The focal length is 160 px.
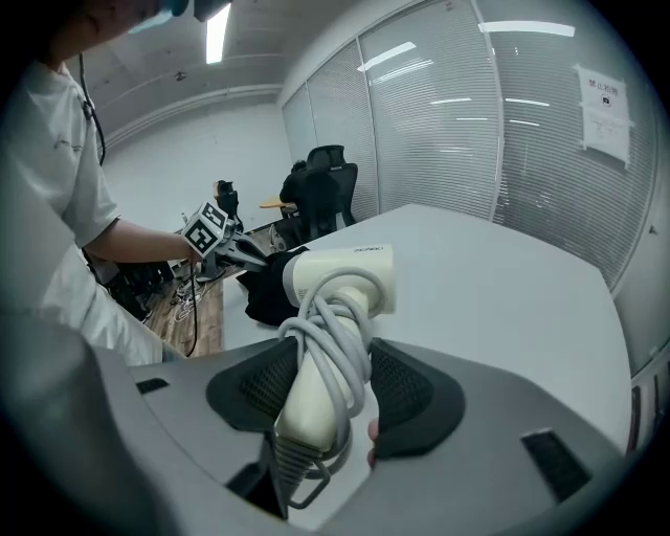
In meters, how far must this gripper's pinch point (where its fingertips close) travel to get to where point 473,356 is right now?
0.243

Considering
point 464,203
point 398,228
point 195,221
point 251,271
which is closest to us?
point 195,221

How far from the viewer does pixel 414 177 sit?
1.192 metres

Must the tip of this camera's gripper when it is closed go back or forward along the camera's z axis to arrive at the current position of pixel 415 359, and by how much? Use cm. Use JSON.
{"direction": "back", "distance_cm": 4.3}

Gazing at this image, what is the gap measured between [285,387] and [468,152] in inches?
55.49

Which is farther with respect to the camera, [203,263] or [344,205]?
[344,205]

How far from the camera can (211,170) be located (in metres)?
2.272

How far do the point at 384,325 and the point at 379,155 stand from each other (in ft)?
5.374

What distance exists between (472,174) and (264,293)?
136.6 cm

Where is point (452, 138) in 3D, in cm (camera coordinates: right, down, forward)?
(80.5, -88.0, 78.5)

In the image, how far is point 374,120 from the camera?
1184 millimetres

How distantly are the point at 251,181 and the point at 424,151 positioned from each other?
307.0 cm

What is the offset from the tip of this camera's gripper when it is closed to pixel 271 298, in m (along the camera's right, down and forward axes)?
(-0.116, 0.011, 0.175)

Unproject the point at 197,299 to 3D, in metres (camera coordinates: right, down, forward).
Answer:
(-1.679, 0.424, 1.521)

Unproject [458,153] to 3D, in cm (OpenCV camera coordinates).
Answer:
(84.3, -77.9, 81.3)

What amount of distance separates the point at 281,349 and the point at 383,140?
1.731 meters

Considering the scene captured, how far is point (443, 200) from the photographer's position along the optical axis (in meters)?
1.081

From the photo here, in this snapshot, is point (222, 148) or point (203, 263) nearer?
point (203, 263)

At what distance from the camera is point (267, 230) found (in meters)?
3.195

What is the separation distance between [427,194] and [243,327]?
148.4 cm

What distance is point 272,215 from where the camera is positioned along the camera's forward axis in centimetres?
326.4

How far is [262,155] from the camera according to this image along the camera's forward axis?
2632mm

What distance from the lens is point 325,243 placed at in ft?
1.829

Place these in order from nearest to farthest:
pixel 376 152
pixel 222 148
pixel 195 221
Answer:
pixel 195 221, pixel 376 152, pixel 222 148

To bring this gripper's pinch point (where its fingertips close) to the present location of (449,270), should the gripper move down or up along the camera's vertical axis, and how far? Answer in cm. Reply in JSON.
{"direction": "up", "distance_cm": 3.8}

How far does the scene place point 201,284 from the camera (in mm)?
1781

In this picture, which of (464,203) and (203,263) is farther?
(464,203)
